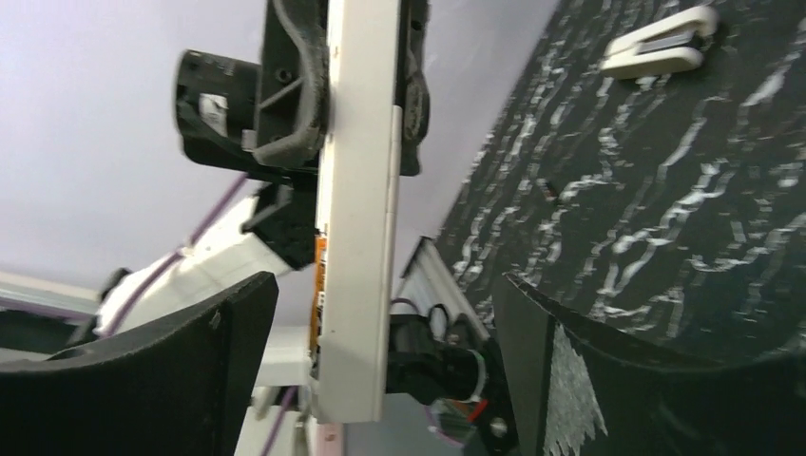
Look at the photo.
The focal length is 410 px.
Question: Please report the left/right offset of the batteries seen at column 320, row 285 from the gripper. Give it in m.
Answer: Approximately 0.018 m left.

